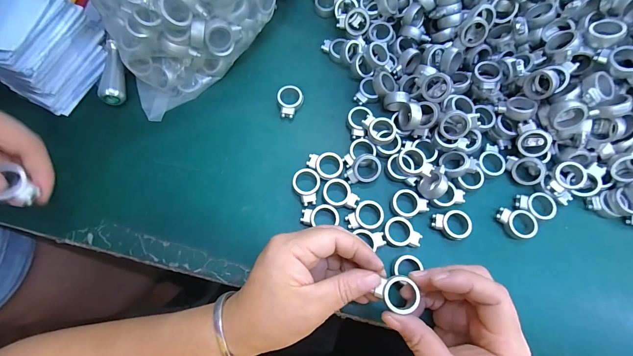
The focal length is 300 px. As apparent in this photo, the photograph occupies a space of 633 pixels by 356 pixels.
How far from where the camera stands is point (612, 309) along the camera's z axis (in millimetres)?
260

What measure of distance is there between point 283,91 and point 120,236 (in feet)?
0.665

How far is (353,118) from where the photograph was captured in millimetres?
297

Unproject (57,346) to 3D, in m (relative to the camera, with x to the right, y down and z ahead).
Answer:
(-0.187, 0.122, 0.214)

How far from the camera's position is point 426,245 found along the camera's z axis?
27.1 cm

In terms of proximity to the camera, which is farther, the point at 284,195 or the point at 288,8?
the point at 288,8

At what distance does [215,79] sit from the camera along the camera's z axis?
31.0 cm

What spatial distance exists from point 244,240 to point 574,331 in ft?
0.977

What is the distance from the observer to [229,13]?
0.256 m

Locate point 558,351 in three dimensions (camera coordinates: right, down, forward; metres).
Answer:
(0.205, 0.147, 0.252)

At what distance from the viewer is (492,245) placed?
27.2cm

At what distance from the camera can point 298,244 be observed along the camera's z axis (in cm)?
20.2

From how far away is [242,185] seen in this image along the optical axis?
0.914ft

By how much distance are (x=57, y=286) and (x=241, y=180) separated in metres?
0.326

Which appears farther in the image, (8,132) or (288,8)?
(288,8)

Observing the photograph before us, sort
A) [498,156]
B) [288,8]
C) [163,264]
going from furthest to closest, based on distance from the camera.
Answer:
[288,8], [498,156], [163,264]

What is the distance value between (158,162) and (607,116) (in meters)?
0.407

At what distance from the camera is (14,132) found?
0.205 meters

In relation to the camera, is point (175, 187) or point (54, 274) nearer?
point (175, 187)

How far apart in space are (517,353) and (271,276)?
0.159 metres

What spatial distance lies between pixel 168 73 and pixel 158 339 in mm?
227

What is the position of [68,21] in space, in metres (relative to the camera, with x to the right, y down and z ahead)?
(-0.220, -0.139, 0.263)

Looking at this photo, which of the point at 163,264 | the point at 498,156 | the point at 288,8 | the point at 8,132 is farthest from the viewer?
the point at 288,8
